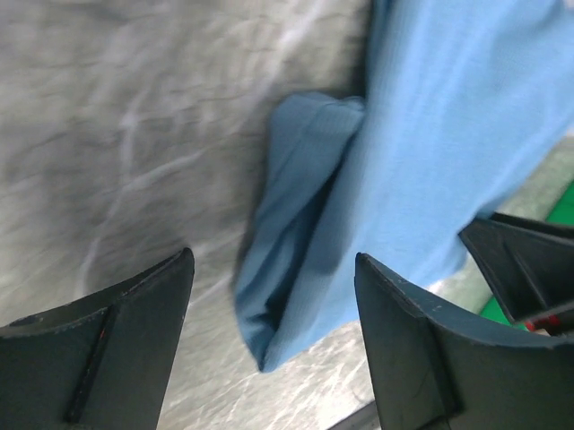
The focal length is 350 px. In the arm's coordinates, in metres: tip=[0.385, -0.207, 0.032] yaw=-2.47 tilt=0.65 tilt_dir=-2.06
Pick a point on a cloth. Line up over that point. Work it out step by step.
Cloth: at (381, 175)
Spot straight below the gripper: (254, 240)
Error right in the image ≈ 0.049 m
Error up in the image ≈ 0.028 m
Image right, in the arm's axes = (cos(yaw), sin(yaw)) = (cos(-2.47), sin(-2.47)) = (-0.783, -0.622)
Image up, in the arm's axes = (-sin(yaw), cos(yaw)) = (0.622, -0.783)
Move = error right × image right + error up × image up = 0.049 × (-0.783, -0.622) + 0.028 × (0.622, -0.783) = (-0.021, -0.052) m
Goal = tip + move = (0.385, -0.207) + (-0.021, -0.052) = (0.364, -0.259) m
Distance to move = √((-0.021)² + (-0.052)²) = 0.056 m
Lined up to begin with (within 0.02 m)? 0.056 ≥ 0.02, so no
